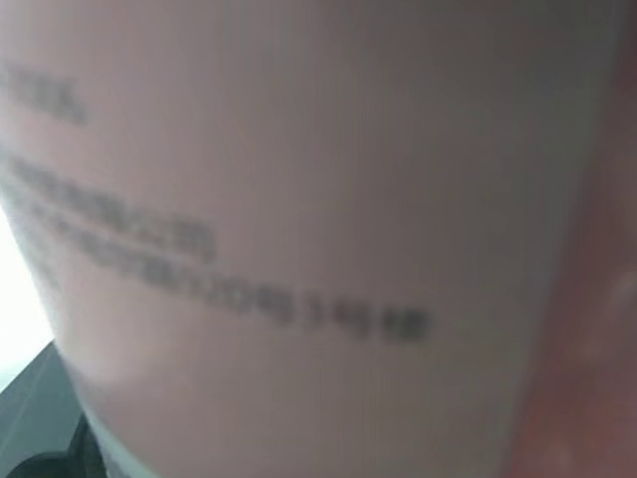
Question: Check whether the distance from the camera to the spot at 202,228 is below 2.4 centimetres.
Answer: No.

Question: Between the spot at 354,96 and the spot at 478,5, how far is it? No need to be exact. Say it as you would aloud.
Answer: One centimetre.

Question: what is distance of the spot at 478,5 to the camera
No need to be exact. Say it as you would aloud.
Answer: Four centimetres.

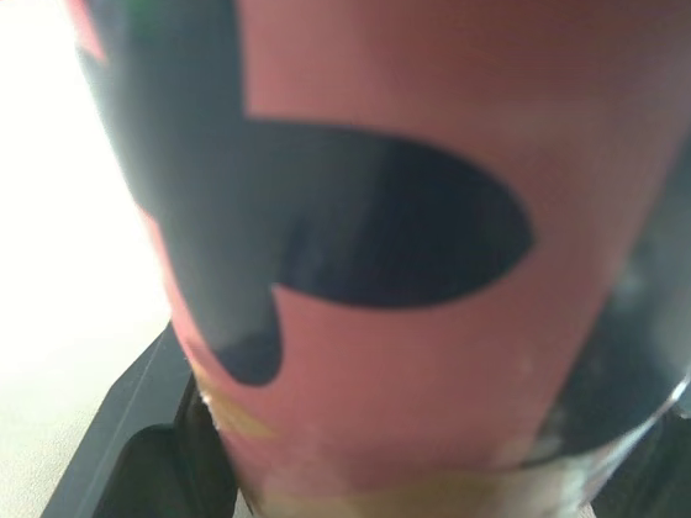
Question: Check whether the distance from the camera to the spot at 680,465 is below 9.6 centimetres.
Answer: Yes.

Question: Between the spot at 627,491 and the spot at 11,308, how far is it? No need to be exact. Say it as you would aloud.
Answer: Fourteen centimetres.

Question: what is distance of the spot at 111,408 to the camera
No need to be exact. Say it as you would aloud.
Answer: Six centimetres.

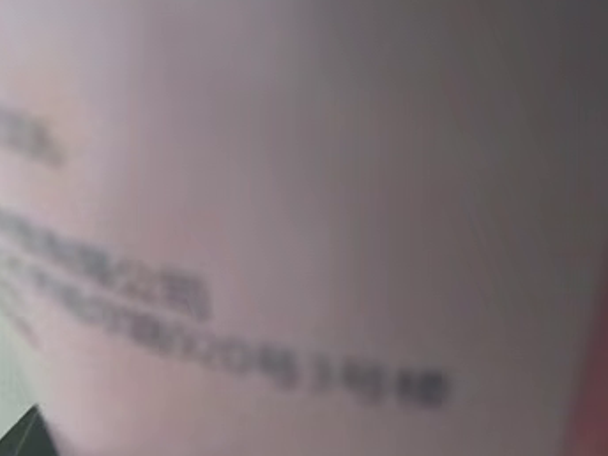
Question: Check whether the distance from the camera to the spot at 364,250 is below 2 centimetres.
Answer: No.

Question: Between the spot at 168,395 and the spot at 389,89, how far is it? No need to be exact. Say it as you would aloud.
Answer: Three centimetres.

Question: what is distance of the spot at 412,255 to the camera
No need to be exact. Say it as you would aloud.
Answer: Four centimetres.

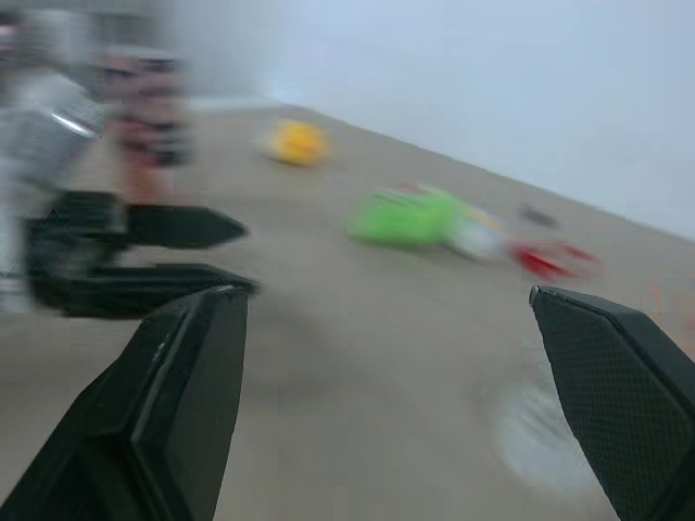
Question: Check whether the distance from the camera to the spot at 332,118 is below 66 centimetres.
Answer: No.

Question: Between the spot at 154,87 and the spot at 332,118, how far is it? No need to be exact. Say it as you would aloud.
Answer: Fifty-three centimetres.

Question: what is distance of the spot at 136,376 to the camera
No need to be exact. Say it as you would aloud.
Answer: Six centimetres.

